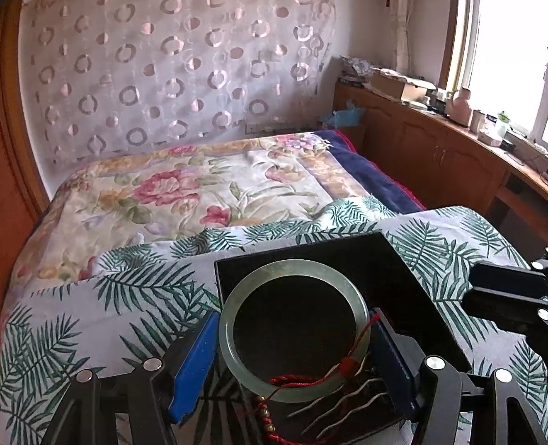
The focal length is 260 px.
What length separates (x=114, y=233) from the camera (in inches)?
26.65

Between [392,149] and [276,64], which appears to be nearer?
[392,149]

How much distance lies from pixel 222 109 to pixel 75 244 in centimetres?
146.5

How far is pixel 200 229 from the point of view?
0.690 meters

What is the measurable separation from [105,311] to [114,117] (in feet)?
5.962

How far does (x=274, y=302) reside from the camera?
0.137 m

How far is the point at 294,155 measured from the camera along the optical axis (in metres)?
1.116

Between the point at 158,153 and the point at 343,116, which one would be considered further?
the point at 343,116

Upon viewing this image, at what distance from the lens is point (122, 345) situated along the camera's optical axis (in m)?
0.162

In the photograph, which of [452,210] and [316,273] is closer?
[316,273]

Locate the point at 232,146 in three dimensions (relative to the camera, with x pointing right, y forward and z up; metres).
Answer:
(-0.203, 1.182, 0.369)

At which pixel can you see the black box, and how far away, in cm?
[415, 293], 14.7 cm

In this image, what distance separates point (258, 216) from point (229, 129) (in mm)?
1345

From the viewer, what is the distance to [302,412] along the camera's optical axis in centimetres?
12.9

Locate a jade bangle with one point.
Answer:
(294,329)

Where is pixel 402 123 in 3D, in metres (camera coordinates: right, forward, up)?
(0.779, 1.357, 0.638)

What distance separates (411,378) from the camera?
6.1 centimetres

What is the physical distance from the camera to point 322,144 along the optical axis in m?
1.211

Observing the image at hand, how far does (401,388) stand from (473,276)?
0.329 feet
